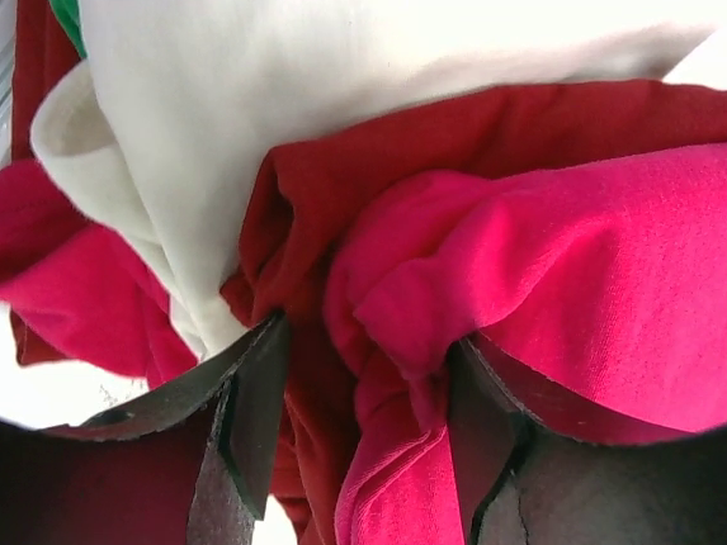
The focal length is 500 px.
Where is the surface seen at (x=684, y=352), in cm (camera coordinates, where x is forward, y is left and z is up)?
(15.4, -10.0, -2.5)

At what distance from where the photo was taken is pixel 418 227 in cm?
12.6

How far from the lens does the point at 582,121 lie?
15.4 centimetres

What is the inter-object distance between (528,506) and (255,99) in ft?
0.332

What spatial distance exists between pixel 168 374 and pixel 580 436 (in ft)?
0.536

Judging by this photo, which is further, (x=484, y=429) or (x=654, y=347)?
(x=654, y=347)

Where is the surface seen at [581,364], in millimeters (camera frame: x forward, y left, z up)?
(139, -61, -26)

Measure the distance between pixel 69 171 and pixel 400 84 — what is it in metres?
0.084

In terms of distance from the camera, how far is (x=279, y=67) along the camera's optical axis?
11.6 centimetres

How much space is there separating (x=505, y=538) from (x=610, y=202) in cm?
8.8

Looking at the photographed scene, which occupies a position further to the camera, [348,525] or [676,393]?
[676,393]

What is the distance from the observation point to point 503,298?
0.122m

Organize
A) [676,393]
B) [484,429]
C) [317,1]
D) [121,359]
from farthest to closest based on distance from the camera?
[121,359] > [676,393] > [317,1] > [484,429]

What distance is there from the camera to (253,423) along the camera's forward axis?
0.342 ft

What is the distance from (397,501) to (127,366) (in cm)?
12.0

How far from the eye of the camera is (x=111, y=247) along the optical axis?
6.23 inches

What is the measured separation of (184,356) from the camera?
0.185 m

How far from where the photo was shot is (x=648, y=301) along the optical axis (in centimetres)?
13.8

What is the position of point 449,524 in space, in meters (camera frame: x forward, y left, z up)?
(0.144, -0.025, -0.073)

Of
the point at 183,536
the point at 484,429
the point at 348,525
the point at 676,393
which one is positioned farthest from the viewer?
the point at 676,393

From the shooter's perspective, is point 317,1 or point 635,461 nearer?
point 635,461

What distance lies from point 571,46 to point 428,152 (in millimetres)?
58

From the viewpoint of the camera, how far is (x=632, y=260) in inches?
5.16
